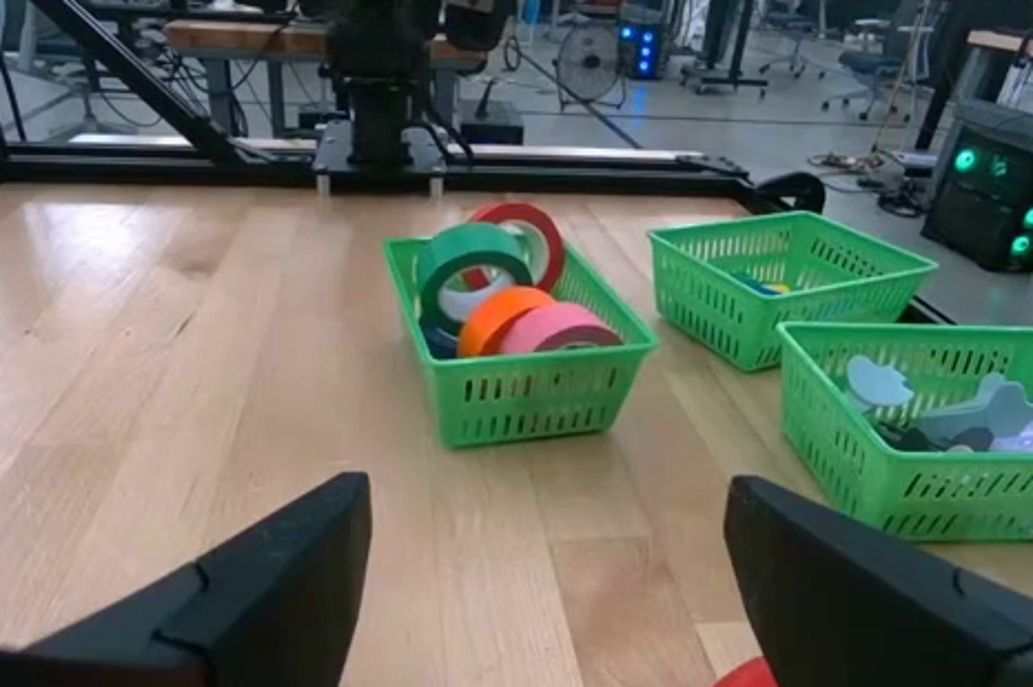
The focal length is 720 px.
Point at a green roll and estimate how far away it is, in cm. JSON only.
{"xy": [475, 244], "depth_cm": 37.5}
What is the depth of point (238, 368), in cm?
40.6
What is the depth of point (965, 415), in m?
0.345
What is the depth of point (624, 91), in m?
3.840
